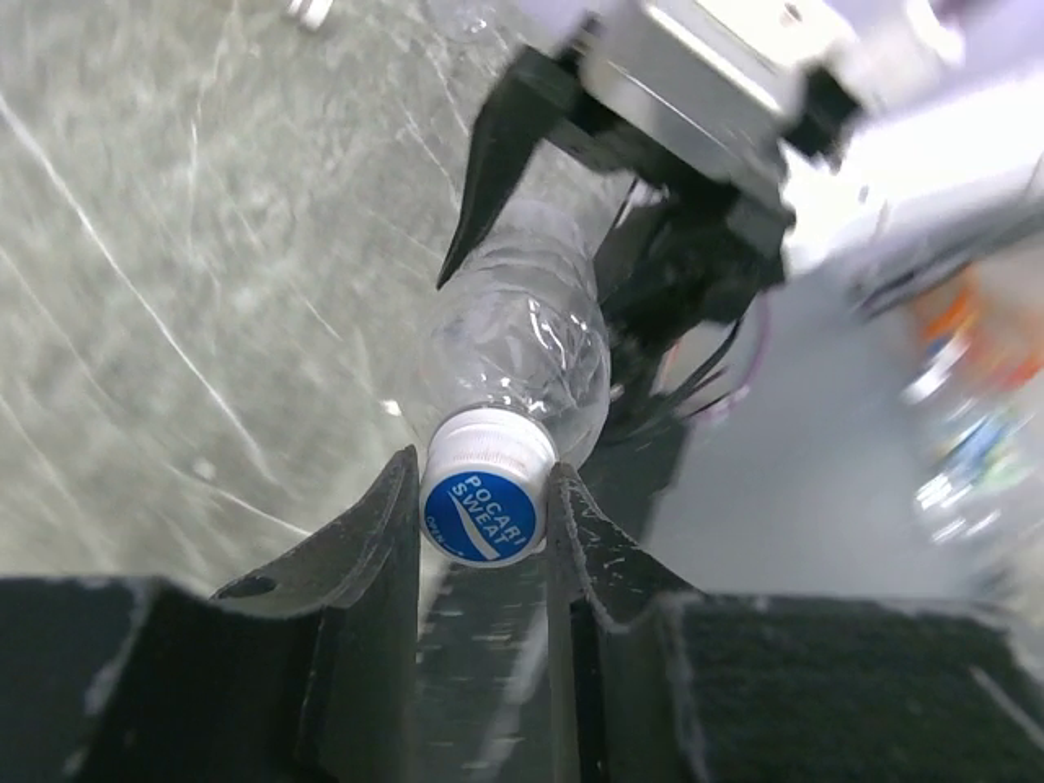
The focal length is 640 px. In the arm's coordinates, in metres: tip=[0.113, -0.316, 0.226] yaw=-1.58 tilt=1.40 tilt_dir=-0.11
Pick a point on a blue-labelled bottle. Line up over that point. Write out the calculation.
Blue-labelled bottle: at (509, 395)
Where the gripper would land: (494, 471)
Error right in the image ~ 0.004 m
Error up in the image ~ 0.020 m
Image right, in the arm's axes = (cos(yaw), sin(yaw)) = (cos(-1.58), sin(-1.58)) = (-0.009, -1.000)
Image up, in the arm's axes = (-sin(yaw), cos(yaw)) = (1.000, -0.009)
Move = error right * image right + error up * image up = 0.004 * (-0.009, -1.000) + 0.020 * (1.000, -0.009) = (0.020, -0.004) m
New position = tip + move = (0.113, -0.316) + (0.020, -0.004) = (0.133, -0.320) m
Distance to move = sqrt(0.020**2 + (-0.004)**2) = 0.02040 m
Lined up already (within 0.02 m)? 0.02040 >= 0.02, so no
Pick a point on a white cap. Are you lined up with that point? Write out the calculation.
White cap: at (491, 455)
Where the gripper would land: (494, 471)
Error right in the image ~ -0.007 m
Error up in the image ~ -0.003 m
Image right, in the arm's axes = (cos(yaw), sin(yaw)) = (cos(-1.58), sin(-1.58)) = (-0.009, -1.000)
Image up, in the arm's axes = (-sin(yaw), cos(yaw)) = (1.000, -0.009)
Move = error right * image right + error up * image up = -0.007 * (-0.009, -1.000) + (-0.003) * (1.000, -0.009) = (-0.003, 0.007) m
New position = tip + move = (0.113, -0.316) + (-0.003, 0.007) = (0.110, -0.309) m
Distance to move = sqrt((-0.003)**2 + 0.007**2) = 0.008 m
Lined up (within 0.02 m)? 0.008 < 0.02, so yes
